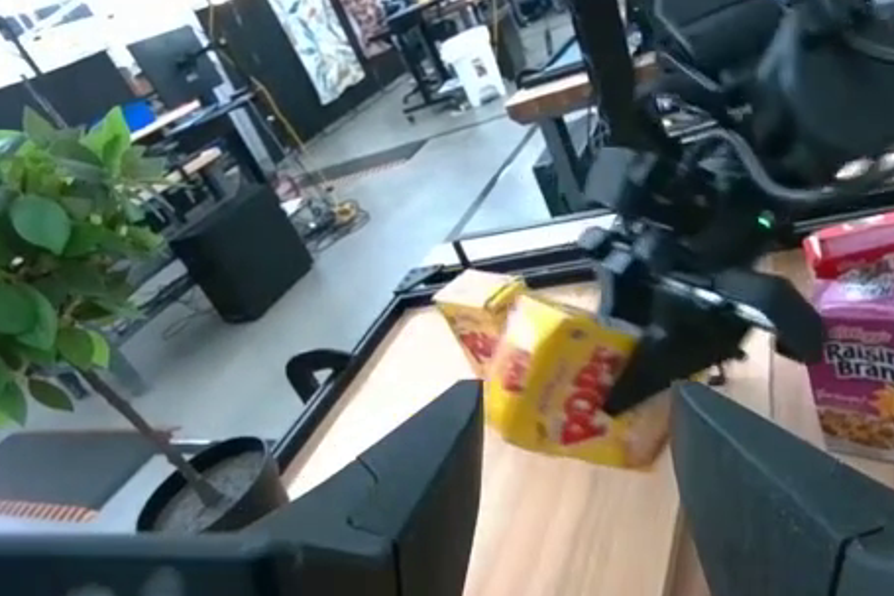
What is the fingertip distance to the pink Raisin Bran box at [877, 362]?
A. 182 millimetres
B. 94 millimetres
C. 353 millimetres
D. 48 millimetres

C

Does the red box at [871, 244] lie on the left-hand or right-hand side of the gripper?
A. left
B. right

B

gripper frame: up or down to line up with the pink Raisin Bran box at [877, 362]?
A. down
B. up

A

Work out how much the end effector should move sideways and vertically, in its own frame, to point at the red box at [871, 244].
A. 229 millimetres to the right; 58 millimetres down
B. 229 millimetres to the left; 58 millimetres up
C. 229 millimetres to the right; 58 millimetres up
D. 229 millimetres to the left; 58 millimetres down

A

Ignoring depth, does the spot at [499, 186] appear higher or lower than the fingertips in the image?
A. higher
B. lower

A

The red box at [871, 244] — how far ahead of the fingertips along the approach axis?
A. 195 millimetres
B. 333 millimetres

B

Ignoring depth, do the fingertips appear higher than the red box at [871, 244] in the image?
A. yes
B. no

B

